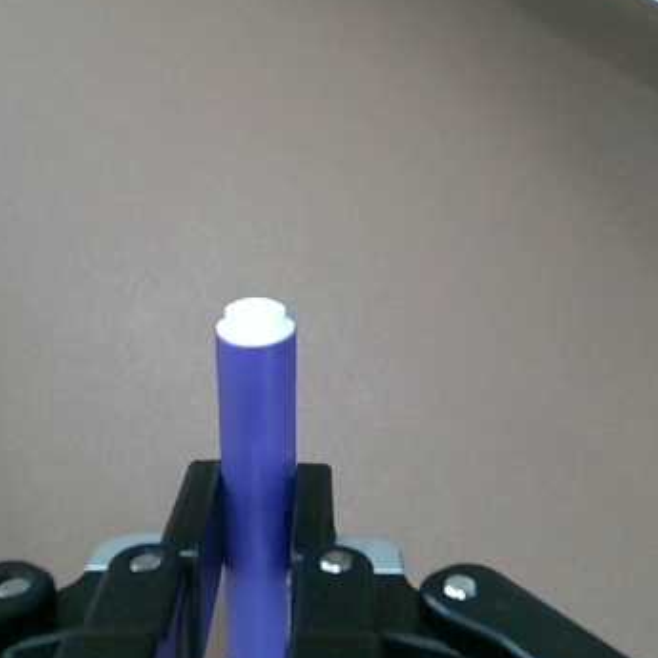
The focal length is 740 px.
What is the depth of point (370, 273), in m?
0.341
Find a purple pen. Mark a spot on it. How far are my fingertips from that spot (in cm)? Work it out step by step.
Where the fingertips would meet: pixel (257, 508), depth: about 16.4 cm
Purple pen: pixel (256, 334), depth: about 13.9 cm
Ahead = object depth - fingertip depth = 13.9 - 16.4 = -2.5 cm
Right of the fingertips: about 0.2 cm
Down from the fingertips: about -4.2 cm
Distance = sqrt(ahead^2 + right^2 + down^2) = sqrt((-2.5)^2 + 0.2^2 + (-4.2)^2) = 4.9 cm
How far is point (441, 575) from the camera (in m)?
0.114
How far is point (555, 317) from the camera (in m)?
0.338
